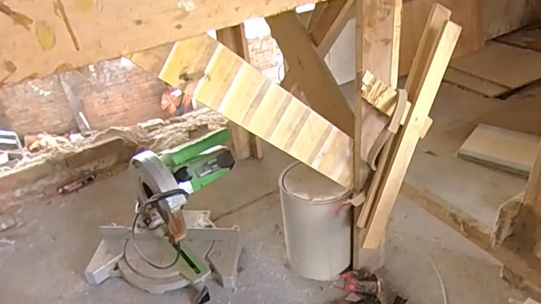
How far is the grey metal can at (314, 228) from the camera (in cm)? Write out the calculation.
Edges: (307, 165), (321, 281)
Physical size ≈ 27.3 cm
Size in pixels = √((321 - 307)² + (281 - 165)²) = 117 px
Focal length ≈ 420 px
Depth = focal length × physical size / size in pixels = 420 × 27.3 / 117 = 98.0 cm
